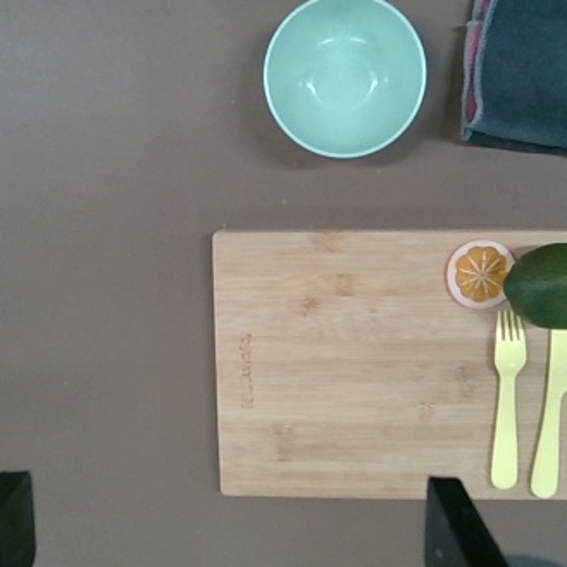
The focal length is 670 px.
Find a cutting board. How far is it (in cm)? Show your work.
Pixel: (345, 369)
Opposite edges: (412, 231), (412, 498)
Apparent size = 498 − 231 = 267 px
True size ≈ 23.8 cm
Depth = focal length × true size ÷ apparent size = 670 × 23.8 ÷ 267 = 59.7 cm
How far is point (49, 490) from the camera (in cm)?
62.3
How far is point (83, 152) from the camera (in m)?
0.570
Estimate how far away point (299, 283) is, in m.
0.563
